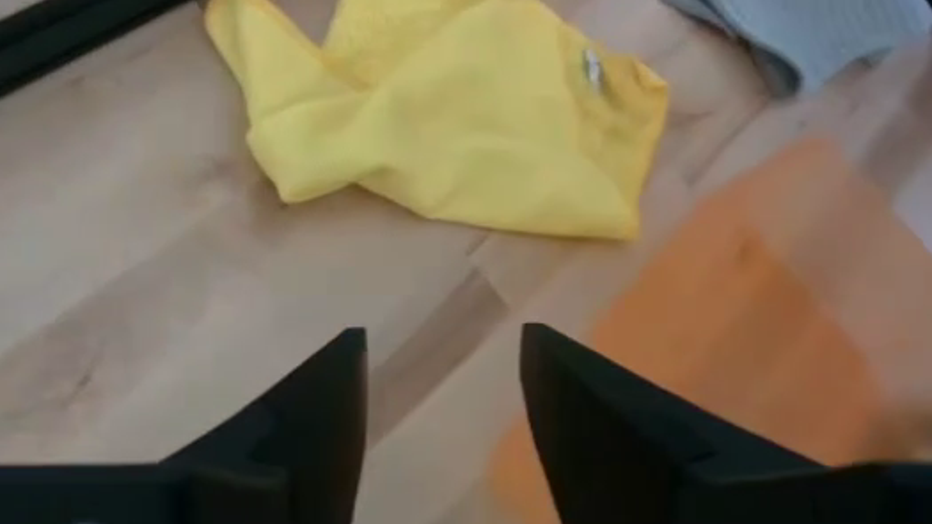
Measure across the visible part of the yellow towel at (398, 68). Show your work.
Physical size: about 25.3 cm
Edge pixels: (216, 45), (665, 103)
Size in the image = sqrt((665 - 216)^2 + (103 - 45)^2) = 453 px
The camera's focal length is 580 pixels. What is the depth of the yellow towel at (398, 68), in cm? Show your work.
Depth = focal length * physical size / size in the image = 580 * 25.3 / 453 = 32.4 cm
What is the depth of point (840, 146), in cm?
40.1
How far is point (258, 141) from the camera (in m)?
0.259
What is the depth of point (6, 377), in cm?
22.8
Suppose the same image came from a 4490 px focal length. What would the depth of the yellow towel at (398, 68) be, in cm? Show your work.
Depth = focal length * physical size / size in the image = 4490 * 25.3 / 453 = 250.8 cm
